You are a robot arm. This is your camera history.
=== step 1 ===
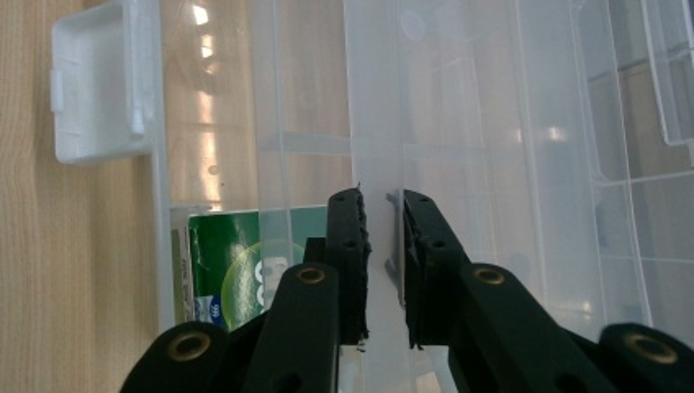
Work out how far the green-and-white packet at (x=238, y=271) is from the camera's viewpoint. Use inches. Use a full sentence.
Seen from the camera, the green-and-white packet at (x=238, y=271) lies at a depth of 6.7 inches.
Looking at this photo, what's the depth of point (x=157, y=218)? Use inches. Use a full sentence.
Point (x=157, y=218) sits 5.5 inches from the camera.
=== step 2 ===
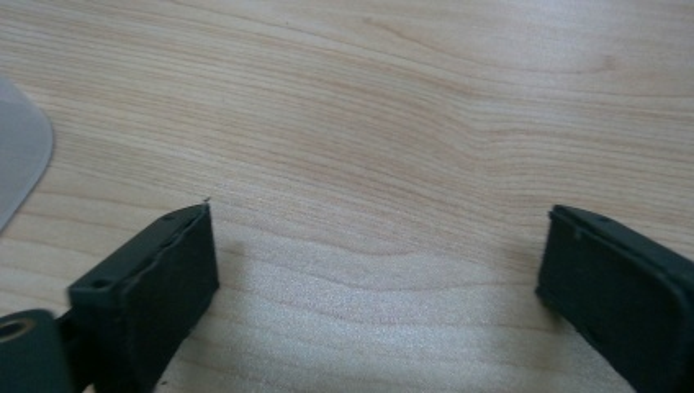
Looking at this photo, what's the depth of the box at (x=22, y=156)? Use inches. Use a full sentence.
From the lens, the box at (x=22, y=156) is about 4.2 inches away.
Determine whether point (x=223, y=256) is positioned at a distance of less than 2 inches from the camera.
No
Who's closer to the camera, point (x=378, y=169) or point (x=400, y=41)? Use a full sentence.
When point (x=378, y=169) and point (x=400, y=41) are compared by distance to the camera, the closer is point (x=378, y=169).
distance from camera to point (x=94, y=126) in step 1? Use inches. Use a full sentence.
From the lens, point (x=94, y=126) in step 1 is about 6.3 inches away.
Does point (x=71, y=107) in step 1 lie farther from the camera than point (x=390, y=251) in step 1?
Yes
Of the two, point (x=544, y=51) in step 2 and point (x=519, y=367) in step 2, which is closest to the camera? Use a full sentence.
For point (x=544, y=51) in step 2 versus point (x=519, y=367) in step 2, closer to the camera is point (x=519, y=367) in step 2.
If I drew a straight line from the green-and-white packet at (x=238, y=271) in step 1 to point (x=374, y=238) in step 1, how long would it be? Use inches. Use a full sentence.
The 3D distance between the green-and-white packet at (x=238, y=271) in step 1 and point (x=374, y=238) in step 1 comes to 3.6 inches.
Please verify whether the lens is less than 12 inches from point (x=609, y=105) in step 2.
Yes
